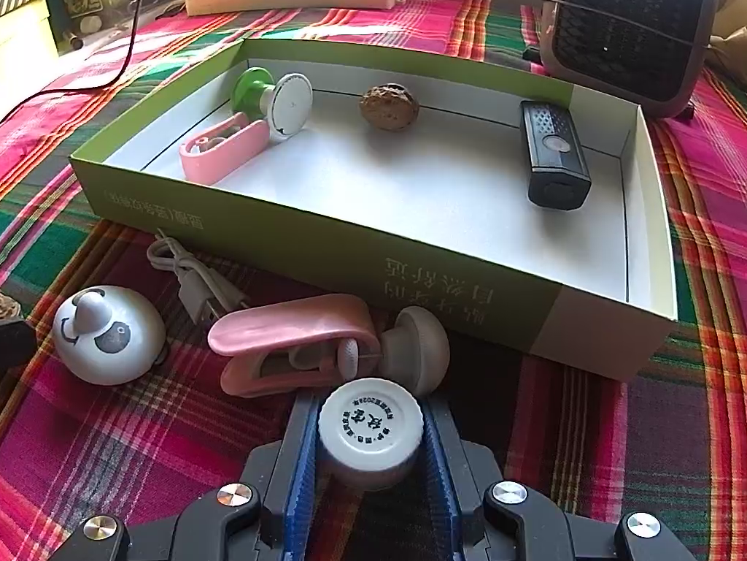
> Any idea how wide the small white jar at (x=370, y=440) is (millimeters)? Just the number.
26
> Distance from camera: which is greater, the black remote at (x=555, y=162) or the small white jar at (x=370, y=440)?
black remote
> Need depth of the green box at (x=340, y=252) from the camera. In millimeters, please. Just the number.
138
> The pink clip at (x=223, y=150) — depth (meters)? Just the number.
0.194
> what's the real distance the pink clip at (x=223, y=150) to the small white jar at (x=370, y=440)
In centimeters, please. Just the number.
15.1
